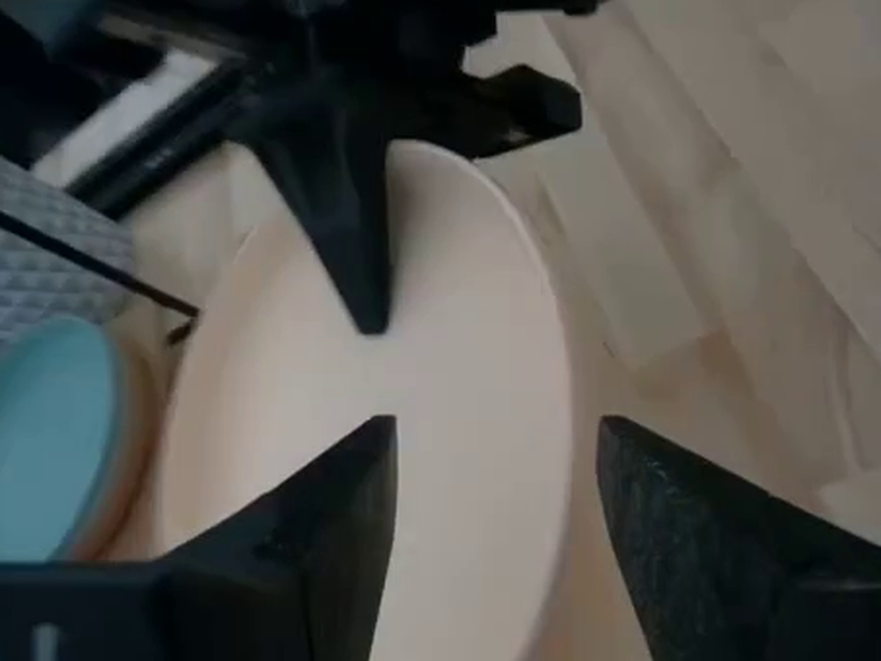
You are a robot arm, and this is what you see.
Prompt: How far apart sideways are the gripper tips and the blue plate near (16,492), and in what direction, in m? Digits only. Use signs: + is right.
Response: -0.307

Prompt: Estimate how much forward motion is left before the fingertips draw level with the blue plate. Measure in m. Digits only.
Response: 0.265

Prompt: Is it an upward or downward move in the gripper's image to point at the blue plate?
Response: down

